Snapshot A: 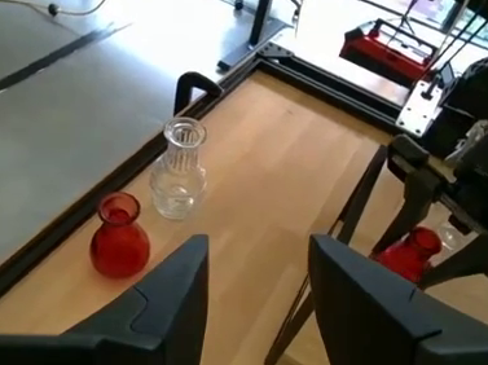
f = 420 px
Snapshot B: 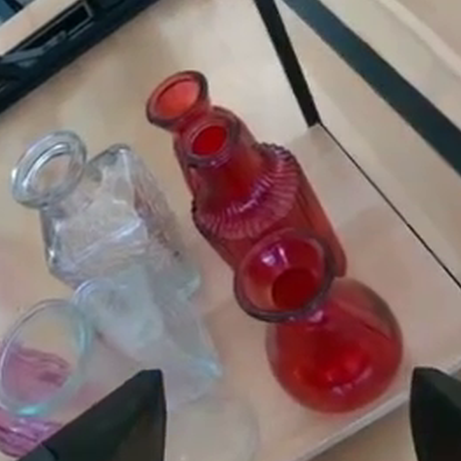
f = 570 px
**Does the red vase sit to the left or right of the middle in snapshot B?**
Right.

